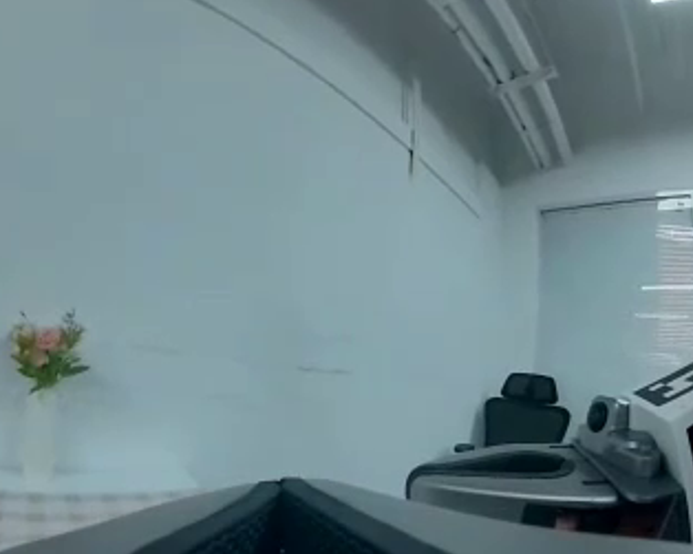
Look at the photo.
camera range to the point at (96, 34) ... 657 mm
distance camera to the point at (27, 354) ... 462 mm
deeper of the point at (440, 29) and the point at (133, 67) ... The point at (440, 29)
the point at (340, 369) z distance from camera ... 1186 mm
